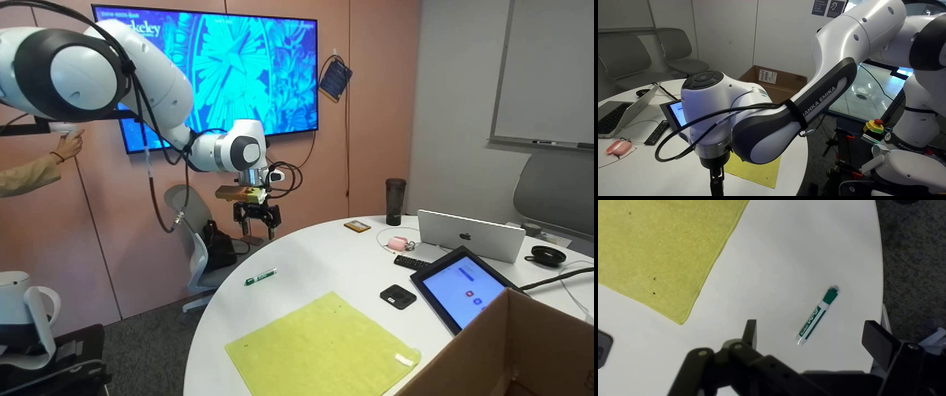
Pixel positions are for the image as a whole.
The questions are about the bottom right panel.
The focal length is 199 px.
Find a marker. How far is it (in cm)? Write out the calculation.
Location: (815, 318)
Opposite edges: (797, 344), (836, 285)
Span in the image = sqrt((836 - 797)**2 + (344 - 285)**2) = 71 px
True span ~ 12.9 cm
Depth = focal length * true span / span in the image = 199 * 12.9 / 71 = 36.2 cm
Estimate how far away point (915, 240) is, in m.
1.036
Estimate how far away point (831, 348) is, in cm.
38.5
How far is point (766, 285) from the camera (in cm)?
35.5
